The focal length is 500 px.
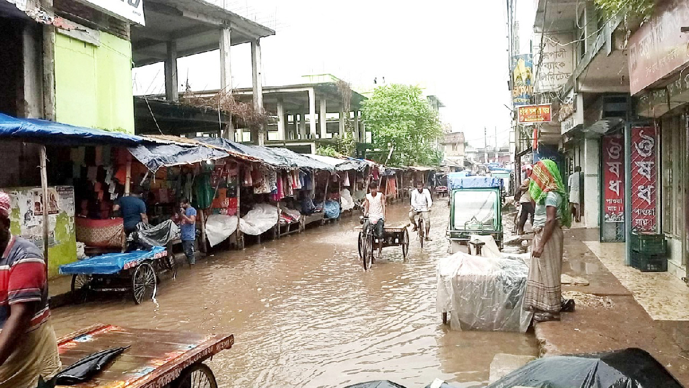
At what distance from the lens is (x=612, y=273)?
8766 millimetres

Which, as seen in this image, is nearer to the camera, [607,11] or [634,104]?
[607,11]

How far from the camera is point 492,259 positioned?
667cm

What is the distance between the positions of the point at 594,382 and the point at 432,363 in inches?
130

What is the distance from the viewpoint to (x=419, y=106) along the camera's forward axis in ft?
120

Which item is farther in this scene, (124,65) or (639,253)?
(124,65)

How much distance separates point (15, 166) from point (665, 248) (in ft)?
39.6

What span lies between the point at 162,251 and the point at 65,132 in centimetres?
266

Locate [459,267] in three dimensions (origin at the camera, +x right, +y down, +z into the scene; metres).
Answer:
(1.45, 0.93, 6.34)

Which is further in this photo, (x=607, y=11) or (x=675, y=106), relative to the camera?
(x=675, y=106)

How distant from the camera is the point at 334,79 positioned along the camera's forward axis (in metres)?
32.5

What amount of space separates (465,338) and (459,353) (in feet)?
1.56

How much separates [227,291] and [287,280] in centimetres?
135

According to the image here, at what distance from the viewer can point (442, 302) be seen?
653 cm

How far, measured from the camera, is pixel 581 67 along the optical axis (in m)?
9.32

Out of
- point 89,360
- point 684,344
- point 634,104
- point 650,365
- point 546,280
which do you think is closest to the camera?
point 650,365

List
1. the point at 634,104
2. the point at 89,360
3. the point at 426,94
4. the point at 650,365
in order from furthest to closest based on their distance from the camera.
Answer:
the point at 426,94
the point at 634,104
the point at 89,360
the point at 650,365

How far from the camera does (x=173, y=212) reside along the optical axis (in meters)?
13.0

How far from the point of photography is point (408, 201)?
39.8 meters

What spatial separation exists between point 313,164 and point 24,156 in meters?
10.8

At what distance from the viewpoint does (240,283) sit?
1005 centimetres

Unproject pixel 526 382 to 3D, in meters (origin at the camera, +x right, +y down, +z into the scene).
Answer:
(0.92, 0.95, 2.54)

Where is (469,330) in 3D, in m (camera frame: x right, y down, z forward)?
(1.58, 1.72, 6.34)
